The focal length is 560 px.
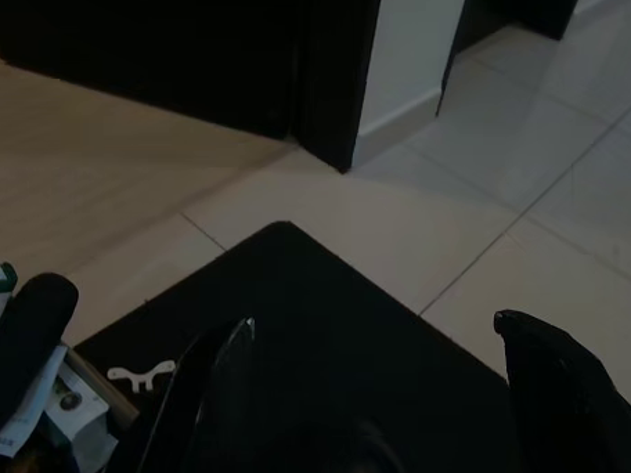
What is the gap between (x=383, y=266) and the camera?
3.206 ft

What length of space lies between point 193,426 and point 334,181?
106.9 centimetres

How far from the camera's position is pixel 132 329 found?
858 millimetres

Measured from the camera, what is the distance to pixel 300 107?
115.0cm

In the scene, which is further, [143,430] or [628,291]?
[628,291]

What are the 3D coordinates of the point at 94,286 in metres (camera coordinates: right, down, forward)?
(-0.351, 0.080, 0.902)

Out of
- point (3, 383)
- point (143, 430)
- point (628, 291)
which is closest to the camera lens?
point (143, 430)

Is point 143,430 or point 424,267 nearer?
point 143,430

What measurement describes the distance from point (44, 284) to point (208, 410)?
0.646m

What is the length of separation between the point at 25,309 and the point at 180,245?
1.179 ft

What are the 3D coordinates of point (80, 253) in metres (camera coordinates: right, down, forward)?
(-0.391, 0.029, 0.946)

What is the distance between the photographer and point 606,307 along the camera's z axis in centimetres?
95.1

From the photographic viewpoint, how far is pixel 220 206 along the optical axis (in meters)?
1.055

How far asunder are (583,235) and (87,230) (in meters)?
0.919

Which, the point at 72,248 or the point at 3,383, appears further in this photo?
the point at 72,248

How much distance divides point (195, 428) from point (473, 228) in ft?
3.411

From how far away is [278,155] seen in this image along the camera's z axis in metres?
1.183

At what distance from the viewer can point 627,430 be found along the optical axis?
7.2 centimetres

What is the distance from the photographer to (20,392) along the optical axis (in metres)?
0.611

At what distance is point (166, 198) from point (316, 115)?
33.8cm

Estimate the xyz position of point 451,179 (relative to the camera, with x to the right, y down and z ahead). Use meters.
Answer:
(0.286, -0.120, 1.167)

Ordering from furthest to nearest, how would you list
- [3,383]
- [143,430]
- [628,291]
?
[628,291] > [3,383] > [143,430]

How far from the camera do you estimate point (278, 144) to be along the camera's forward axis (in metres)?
1.210
